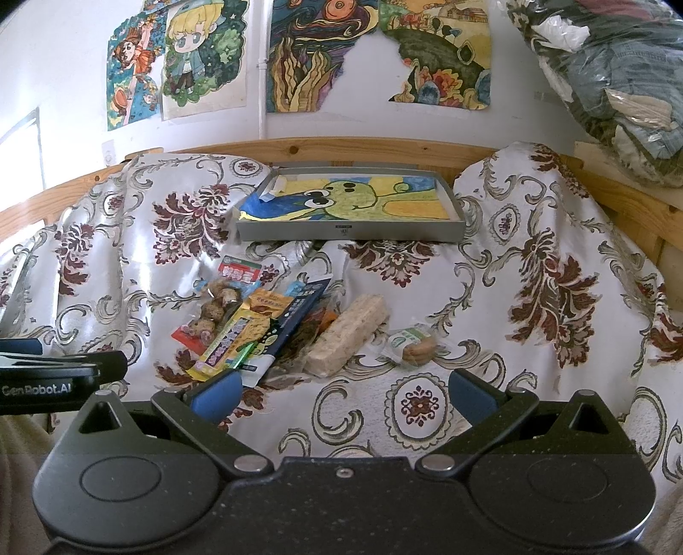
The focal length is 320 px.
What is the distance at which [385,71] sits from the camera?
0.594 meters

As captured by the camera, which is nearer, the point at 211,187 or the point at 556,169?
the point at 556,169

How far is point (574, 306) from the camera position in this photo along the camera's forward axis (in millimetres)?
276

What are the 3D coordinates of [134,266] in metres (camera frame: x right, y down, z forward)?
(-0.301, -0.040, 0.383)

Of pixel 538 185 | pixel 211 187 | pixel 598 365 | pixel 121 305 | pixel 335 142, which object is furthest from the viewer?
pixel 335 142

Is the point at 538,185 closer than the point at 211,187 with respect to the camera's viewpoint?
Yes

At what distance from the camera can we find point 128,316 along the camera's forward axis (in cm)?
32.3

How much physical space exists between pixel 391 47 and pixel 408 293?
58.0 cm

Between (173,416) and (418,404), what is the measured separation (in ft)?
0.771

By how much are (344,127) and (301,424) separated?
65.3 cm

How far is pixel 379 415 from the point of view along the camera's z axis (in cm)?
25.8

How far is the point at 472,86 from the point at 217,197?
24.06 inches

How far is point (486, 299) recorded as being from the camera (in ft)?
1.246

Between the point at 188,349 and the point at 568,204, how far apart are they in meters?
0.559

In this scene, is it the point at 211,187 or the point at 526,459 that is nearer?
the point at 526,459

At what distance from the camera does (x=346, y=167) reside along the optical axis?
64.9 cm

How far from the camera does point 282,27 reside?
1.800 ft

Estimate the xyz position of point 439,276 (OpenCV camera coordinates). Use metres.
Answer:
(0.127, -0.024, 0.420)

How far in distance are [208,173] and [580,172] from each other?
791mm

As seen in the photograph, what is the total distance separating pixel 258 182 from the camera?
58.6 cm

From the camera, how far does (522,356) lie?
0.834 feet

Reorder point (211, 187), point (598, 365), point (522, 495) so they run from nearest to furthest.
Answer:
point (522, 495), point (598, 365), point (211, 187)

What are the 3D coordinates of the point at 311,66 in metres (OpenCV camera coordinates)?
(-0.079, -0.528, 0.601)
